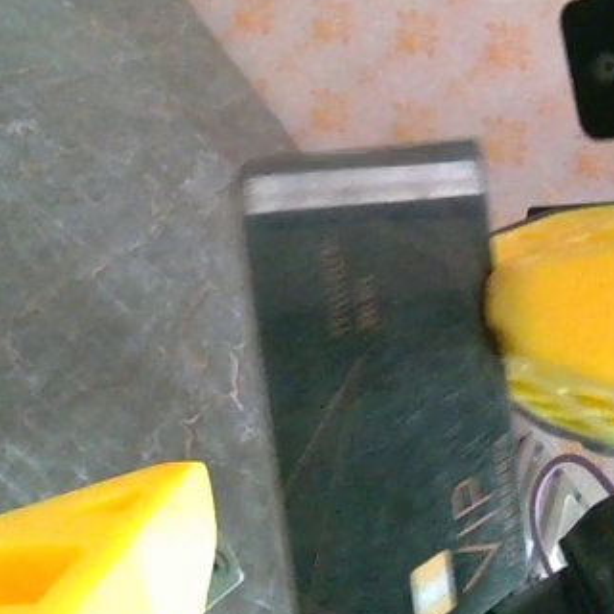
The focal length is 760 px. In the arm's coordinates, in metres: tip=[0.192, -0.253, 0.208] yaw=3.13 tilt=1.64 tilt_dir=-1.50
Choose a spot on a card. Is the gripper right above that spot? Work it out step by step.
Card: at (371, 384)
Where the gripper would land: below the image
Offset right in the image: about -0.006 m
Offset up in the image: about 0.025 m
Image right, in the arm's axes = (cos(yaw), sin(yaw)) = (cos(3.13), sin(3.13)) = (-1.000, 0.012)
Image up, in the arm's axes = (-sin(yaw), cos(yaw)) = (-0.012, -1.000)
Move = offset right * image right + offset up * image up = -0.006 * (-1.000, 0.012) + 0.025 * (-0.012, -1.000) = (0.006, -0.025) m
New position = tip + move = (0.192, -0.253) + (0.006, -0.025) = (0.198, -0.278) m
Distance to move = sqrt(0.006^2 + (-0.025)^2) = 0.026 m
Lined up (within 0.02 m)? 0.026 >= 0.02, so no
